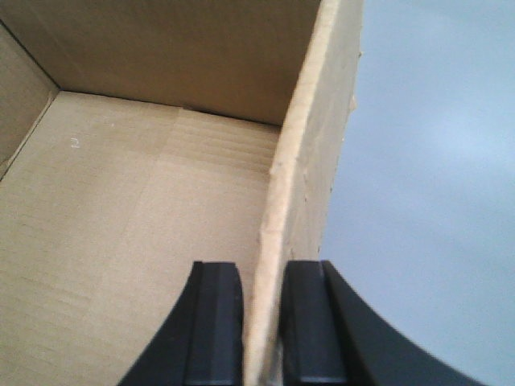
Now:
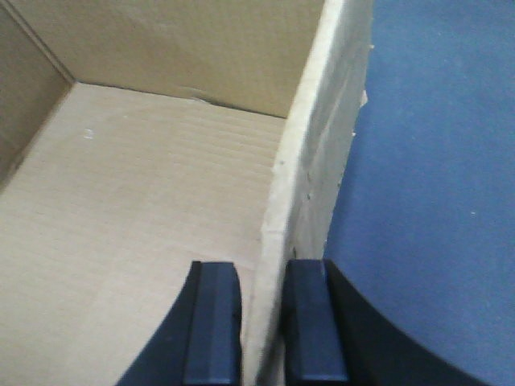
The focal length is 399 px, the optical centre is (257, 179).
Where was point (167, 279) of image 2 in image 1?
[168, 291]
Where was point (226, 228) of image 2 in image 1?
[225, 240]
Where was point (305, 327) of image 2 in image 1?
on the gripper
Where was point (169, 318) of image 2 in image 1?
on the gripper
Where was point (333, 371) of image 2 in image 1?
on the gripper
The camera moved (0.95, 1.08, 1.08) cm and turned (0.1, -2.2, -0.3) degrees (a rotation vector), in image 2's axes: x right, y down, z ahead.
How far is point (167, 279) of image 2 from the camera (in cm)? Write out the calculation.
Same point in image 1: (168, 291)
Lens distortion: small
Corrected for the turn = (168, 291) rotated by (-0.1, 2.2, 0.3) degrees = (183, 290)
Parallax in x = 183 - 167 = 16 px
Pixels from centre = 183 - 257 = -74 px
Depth = (focal length · move right - pixels from centre · move ahead) / parallax = (399 · 0.95 - (-74) · 1.08) / 16 = (379.05 - (-79.92)) / 16 = 458.97 / 16 = 28.7 cm
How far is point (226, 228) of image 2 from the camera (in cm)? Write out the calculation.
Same point in image 1: (225, 240)
Lens distortion: small
Corrected for the turn = (225, 240) rotated by (-0.1, 2.2, 0.3) degrees = (240, 240)
Parallax in x = 240 - 226 = 14 px
Pixels from centre = 240 - 257 = -17 px
Depth = (focal length · move right - pixels from centre · move ahead) / parallax = (399 · 0.95 - (-17) · 1.08) / 14 = (379.05 - (-18.36)) / 14 = 397.41 / 14 = 28.4 cm
